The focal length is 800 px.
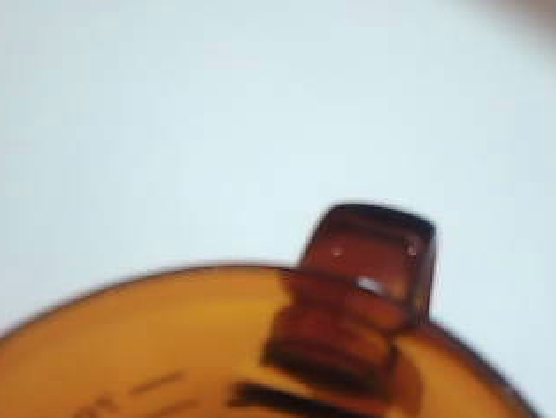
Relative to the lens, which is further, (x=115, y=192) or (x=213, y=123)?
(x=213, y=123)

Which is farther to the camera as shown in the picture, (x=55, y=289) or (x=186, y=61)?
(x=186, y=61)

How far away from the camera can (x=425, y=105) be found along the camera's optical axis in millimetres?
366

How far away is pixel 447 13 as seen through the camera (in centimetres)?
40.1

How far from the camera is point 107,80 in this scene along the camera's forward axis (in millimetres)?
347

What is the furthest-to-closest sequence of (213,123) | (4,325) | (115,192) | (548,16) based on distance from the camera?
(548,16) > (213,123) > (115,192) > (4,325)

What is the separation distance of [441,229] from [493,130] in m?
0.063

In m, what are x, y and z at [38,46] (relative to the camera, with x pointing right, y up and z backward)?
(-0.102, 0.069, -0.350)

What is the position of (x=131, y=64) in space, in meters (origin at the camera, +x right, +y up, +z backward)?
(-0.063, 0.063, -0.353)

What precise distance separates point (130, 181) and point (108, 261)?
3.5cm

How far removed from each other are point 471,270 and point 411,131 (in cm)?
7.0

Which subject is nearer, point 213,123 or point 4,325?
point 4,325

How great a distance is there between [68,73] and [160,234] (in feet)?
0.283

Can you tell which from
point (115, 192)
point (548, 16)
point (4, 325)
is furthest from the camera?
point (548, 16)

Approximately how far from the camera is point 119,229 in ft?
1.024

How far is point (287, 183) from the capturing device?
1.093ft

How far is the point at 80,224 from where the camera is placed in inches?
12.24

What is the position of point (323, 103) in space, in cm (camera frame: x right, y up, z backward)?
(2.0, 4.7, -35.8)

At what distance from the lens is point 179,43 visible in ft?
1.192

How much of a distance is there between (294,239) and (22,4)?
0.532ft

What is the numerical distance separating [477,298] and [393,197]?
54mm

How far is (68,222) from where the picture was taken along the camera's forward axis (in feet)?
1.019

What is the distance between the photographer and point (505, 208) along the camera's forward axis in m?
0.343
